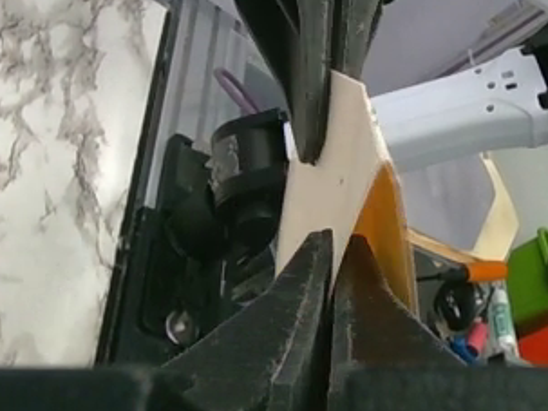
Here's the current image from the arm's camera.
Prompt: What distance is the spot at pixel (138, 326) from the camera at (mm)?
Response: 560 mm

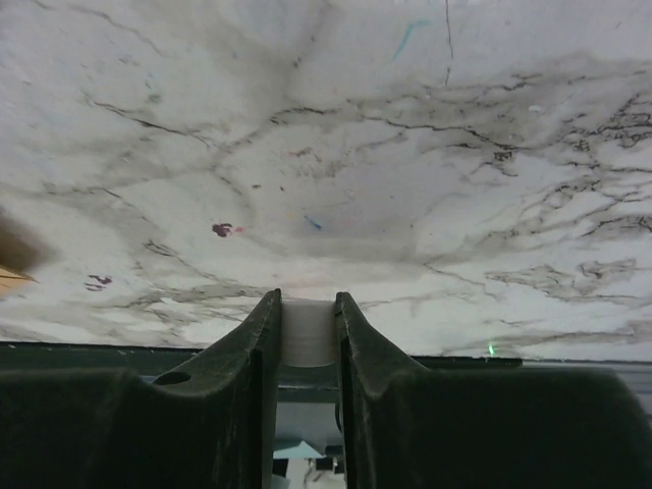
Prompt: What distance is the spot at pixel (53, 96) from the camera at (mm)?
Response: 107 mm

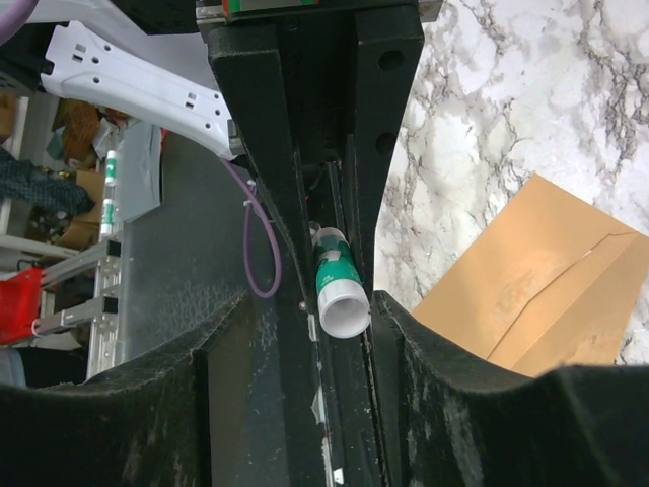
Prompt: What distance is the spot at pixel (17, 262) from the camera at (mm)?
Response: 1867 mm

